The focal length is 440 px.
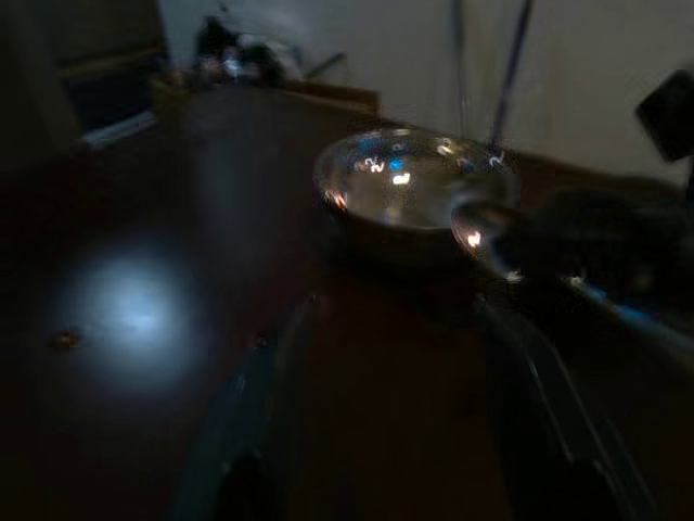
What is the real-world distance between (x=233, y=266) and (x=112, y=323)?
0.322 ft

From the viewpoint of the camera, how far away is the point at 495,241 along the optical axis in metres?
0.289

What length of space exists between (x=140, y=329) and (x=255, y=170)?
256mm

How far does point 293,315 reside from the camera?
100 millimetres

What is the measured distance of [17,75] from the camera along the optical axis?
2.829ft

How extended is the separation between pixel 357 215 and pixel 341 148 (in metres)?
0.108

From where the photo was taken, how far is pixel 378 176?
42.0 cm

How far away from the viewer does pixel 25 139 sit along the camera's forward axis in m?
0.860

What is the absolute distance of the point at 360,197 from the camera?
403mm

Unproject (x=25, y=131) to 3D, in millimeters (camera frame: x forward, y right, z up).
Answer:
(865, -636, 252)

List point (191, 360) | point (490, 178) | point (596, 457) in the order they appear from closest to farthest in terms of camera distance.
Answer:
point (596, 457), point (191, 360), point (490, 178)

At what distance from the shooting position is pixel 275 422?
7.4 cm

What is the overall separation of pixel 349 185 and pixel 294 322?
32.1 cm

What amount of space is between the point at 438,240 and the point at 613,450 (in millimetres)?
272

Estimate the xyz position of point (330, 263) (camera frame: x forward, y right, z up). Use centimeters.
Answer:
(36.9, -1.6, -0.3)

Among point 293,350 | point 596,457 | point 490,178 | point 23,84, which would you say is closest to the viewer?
point 596,457

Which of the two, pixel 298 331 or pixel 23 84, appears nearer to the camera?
pixel 298 331

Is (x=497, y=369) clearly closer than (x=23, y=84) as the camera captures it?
Yes

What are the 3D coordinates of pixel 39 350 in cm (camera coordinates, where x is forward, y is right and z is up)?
(29.7, -20.9, -6.1)

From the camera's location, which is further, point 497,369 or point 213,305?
point 213,305

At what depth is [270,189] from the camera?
18.70 inches

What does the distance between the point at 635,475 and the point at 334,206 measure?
31.1 cm

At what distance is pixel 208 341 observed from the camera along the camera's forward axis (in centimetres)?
29.9
